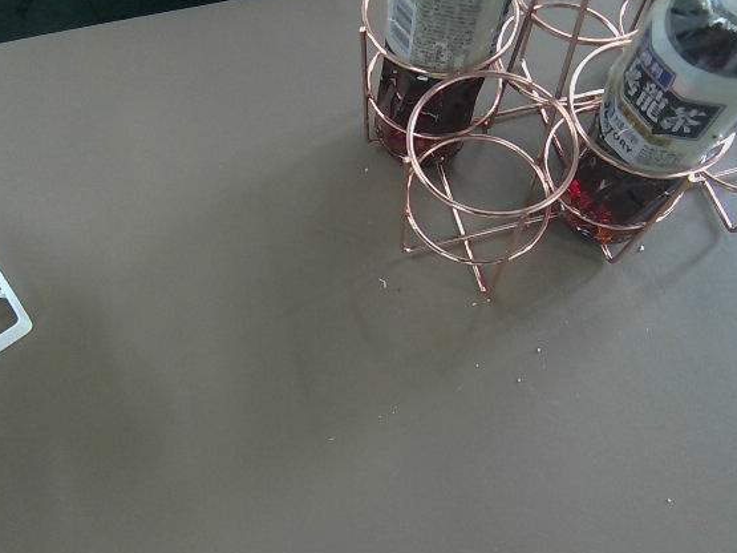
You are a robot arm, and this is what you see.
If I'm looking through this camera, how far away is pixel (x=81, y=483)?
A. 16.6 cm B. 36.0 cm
B. 36.0 cm
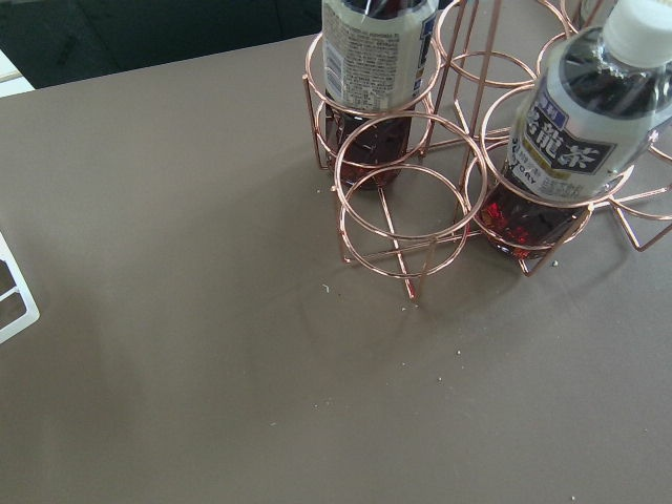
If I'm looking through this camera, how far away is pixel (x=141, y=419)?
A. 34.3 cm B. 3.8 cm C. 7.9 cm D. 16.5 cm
A. 34.3 cm
